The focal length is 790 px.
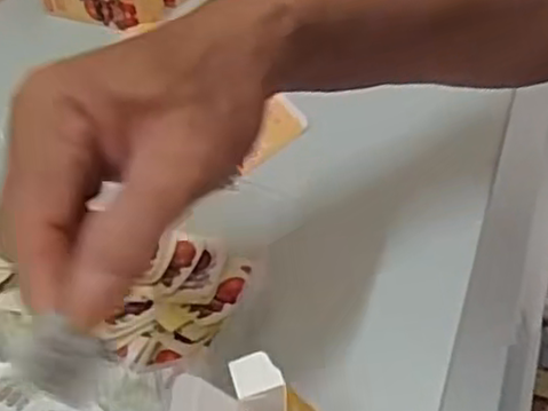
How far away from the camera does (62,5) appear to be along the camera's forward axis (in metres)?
0.625

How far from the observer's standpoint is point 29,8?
2.090 ft

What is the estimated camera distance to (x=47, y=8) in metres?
0.632

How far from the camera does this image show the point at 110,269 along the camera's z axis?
0.795 ft

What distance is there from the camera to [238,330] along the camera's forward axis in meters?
0.388

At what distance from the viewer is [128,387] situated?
0.370 m

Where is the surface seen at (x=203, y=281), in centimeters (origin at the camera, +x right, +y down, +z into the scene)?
(-3.7, 3.9, 40.7)

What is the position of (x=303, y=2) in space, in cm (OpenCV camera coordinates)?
(1.1, -7.7, 29.7)

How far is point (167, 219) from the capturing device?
9.66 inches

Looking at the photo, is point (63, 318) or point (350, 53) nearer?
point (63, 318)

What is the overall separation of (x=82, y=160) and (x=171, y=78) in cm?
4.0

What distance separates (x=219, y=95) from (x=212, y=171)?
0.027 meters

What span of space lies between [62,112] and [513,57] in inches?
8.84

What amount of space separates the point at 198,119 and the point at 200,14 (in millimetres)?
56

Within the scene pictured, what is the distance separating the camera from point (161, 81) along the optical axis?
0.835 feet

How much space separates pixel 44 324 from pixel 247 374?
0.266 ft

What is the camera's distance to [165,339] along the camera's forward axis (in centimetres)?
38.6

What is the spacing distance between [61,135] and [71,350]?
0.220ft

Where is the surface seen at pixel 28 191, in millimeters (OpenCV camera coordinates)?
(-76, -4, 236)
